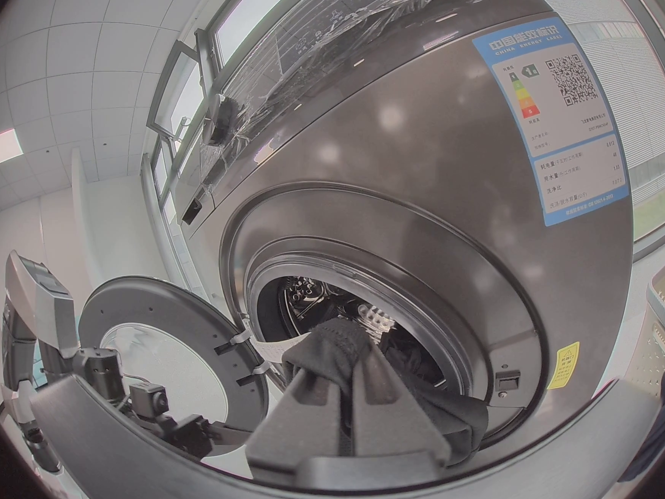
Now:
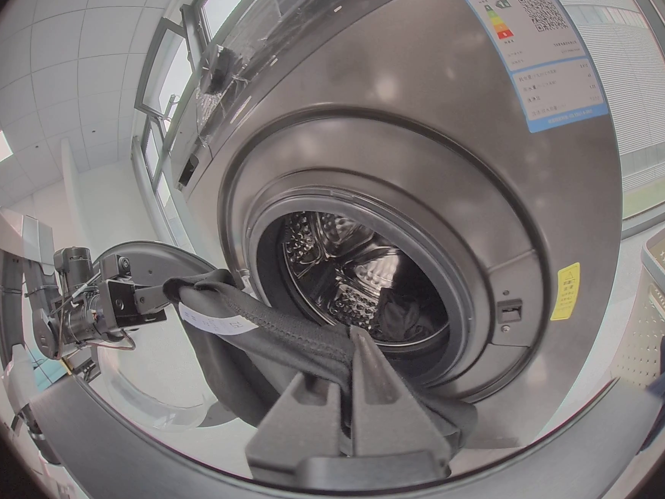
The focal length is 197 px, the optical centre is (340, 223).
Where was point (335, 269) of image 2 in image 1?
[337, 308]
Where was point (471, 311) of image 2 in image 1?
[470, 381]
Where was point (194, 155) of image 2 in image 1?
[197, 200]
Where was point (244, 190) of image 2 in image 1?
[245, 243]
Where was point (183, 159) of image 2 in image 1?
[188, 200]
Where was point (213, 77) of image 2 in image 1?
[215, 128]
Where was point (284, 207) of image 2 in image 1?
[284, 269]
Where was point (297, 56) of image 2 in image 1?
[297, 122]
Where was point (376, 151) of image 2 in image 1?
[377, 230]
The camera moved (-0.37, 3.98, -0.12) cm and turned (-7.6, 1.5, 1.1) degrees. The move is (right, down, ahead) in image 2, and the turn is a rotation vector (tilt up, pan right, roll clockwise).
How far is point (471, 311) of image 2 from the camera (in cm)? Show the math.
Same point in image 1: (470, 381)
Lens distortion: too large to triangulate
Depth by eye ≈ 14.5 cm
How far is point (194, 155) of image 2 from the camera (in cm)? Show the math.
Same point in image 1: (197, 200)
Lens distortion: too large to triangulate
Depth by eye ≈ 25.2 cm
